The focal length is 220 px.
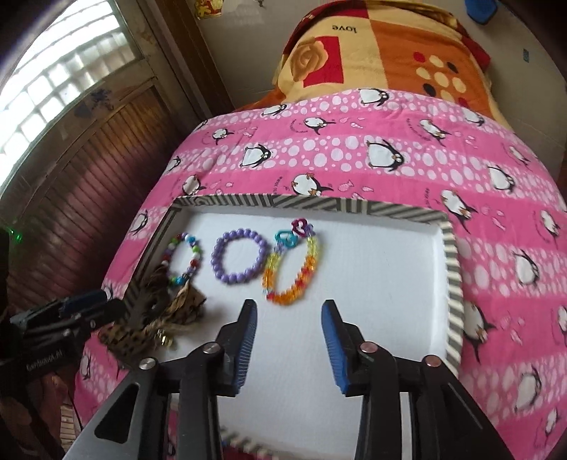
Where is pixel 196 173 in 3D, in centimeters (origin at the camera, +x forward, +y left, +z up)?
(33.1, 14.9, 13.1)

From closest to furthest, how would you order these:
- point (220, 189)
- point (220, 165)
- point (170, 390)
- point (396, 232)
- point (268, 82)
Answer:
point (170, 390)
point (396, 232)
point (220, 189)
point (220, 165)
point (268, 82)

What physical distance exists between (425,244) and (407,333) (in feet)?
0.299

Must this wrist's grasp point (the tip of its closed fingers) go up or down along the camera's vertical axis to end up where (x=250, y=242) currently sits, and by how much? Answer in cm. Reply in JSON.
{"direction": "up", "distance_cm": 4.6}

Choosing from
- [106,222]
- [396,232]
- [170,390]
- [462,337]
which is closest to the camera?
[170,390]

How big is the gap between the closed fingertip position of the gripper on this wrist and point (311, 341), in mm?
63

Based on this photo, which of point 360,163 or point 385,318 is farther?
point 360,163

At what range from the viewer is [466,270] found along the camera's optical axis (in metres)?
0.164

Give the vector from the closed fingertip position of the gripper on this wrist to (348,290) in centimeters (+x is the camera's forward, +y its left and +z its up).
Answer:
(5.8, -5.5, 0.1)

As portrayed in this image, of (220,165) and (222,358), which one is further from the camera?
(220,165)

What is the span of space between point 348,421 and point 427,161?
0.311 meters

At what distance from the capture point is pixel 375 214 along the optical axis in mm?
197

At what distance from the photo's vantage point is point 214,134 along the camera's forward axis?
0.382 meters

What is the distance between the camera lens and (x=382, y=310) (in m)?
0.171

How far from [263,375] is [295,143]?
304mm

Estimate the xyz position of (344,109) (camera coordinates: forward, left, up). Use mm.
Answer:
(299, -98, 235)

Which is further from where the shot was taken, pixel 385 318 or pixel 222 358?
pixel 385 318

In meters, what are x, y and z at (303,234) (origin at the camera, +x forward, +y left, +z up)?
(0.223, -0.018, 0.017)

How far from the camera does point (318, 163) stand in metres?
0.277

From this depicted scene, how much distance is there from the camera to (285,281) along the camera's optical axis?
0.677 ft

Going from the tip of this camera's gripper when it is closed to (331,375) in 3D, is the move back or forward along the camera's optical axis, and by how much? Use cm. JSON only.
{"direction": "forward", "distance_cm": 2.5}

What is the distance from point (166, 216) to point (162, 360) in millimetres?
182

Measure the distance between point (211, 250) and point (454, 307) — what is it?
0.828ft

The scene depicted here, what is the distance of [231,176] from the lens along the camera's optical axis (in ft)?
1.026

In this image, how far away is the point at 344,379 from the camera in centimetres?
6.5

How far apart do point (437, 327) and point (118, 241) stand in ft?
2.011

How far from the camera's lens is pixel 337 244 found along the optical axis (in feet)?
0.696
